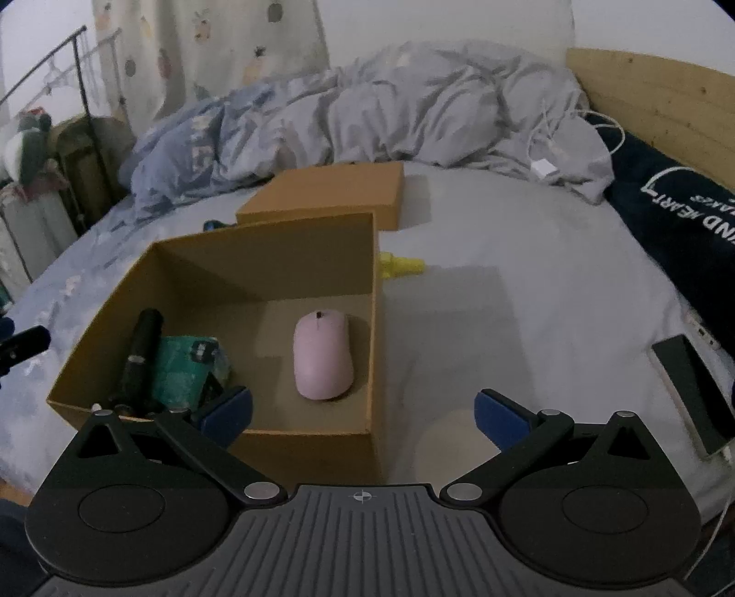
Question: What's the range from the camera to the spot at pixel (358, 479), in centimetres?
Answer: 18.9 centimetres.

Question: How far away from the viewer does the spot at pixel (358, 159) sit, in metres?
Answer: I'd say 0.844 metres.

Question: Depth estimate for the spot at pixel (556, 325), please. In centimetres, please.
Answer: The spot at pixel (556, 325) sits about 35.2 centimetres away.

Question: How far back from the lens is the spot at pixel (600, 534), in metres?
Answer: It's roughly 0.037 metres from the lens.

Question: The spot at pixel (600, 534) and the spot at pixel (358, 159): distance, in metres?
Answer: 0.913 metres or so.

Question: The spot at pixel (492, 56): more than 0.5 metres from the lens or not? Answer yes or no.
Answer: Yes

